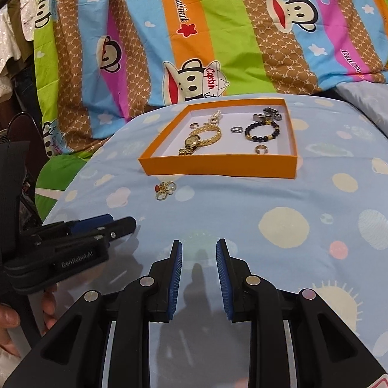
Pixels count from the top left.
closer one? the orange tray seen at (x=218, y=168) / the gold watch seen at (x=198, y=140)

The orange tray.

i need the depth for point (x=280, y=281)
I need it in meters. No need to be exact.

0.12 meters.

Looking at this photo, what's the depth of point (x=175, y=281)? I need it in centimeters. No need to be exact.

8 centimeters.

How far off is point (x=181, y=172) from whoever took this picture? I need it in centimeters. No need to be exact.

24 centimeters.

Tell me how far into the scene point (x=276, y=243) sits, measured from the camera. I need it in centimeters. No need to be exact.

15 centimeters.

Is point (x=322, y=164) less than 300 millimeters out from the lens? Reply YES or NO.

YES.

